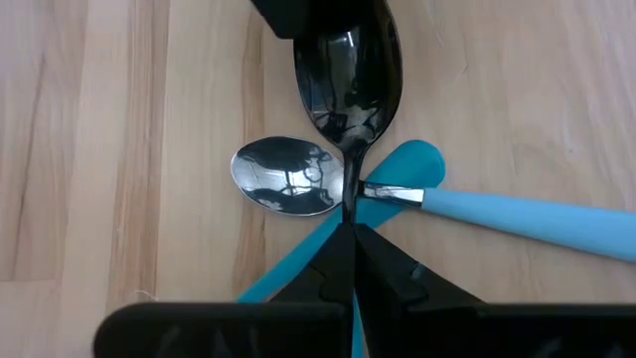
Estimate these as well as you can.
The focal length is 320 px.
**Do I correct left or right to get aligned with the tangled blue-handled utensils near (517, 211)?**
Right.

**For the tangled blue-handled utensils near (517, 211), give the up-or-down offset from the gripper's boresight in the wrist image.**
Up 0.9 cm.

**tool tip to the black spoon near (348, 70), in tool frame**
Left 0.0 cm, up 5.2 cm and forward 2.5 cm.

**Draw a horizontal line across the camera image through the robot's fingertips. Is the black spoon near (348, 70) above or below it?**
Above.

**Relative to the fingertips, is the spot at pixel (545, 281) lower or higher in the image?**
Lower.

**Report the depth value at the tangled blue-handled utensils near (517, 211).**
Approximately 10.6 cm.

